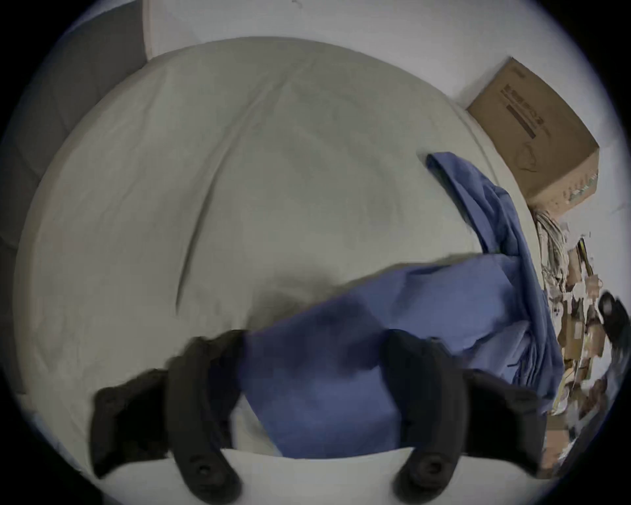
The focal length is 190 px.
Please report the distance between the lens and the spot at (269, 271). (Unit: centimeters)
10.9 centimeters
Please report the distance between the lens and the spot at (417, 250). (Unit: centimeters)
14.0 centimeters
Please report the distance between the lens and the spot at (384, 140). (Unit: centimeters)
18.0 centimeters
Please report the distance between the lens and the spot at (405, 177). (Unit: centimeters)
16.6 centimeters
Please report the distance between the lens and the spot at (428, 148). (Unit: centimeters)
20.5 centimeters
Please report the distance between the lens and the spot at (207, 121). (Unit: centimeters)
13.6 centimeters
